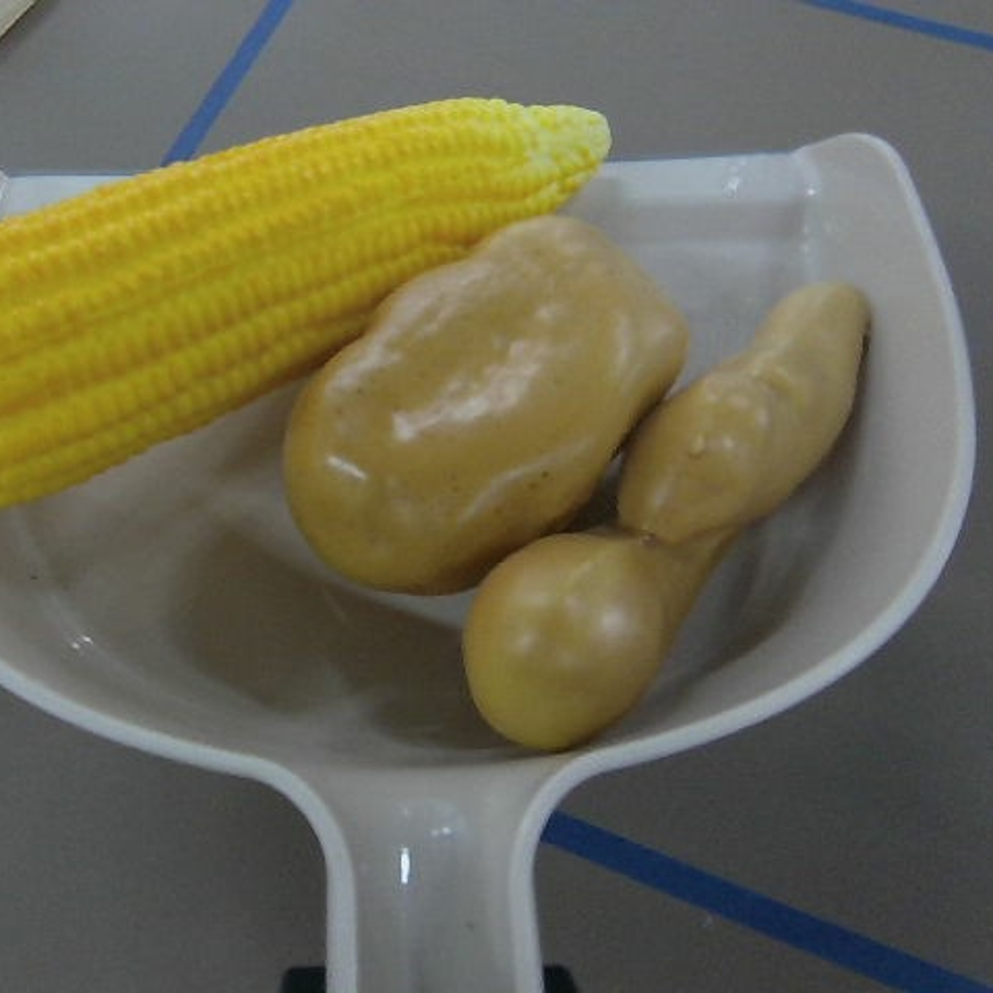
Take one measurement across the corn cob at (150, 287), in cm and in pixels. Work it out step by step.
Real span ~ 4.9 cm
Edge pixels: (112, 183), (200, 424)
Span in the image = sqrt((200 - 112)**2 + (424 - 183)**2) = 257 px
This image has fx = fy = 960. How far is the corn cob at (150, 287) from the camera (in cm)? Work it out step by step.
Distance = focal length * real span / span in the image = 960 * 4.9 / 257 = 18.3 cm
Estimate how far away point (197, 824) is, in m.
0.29
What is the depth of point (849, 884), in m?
0.28
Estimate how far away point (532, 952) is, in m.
0.14
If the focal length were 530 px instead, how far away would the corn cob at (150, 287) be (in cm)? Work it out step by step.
Distance = focal length * real span / span in the image = 530 * 4.9 / 257 = 10.1 cm
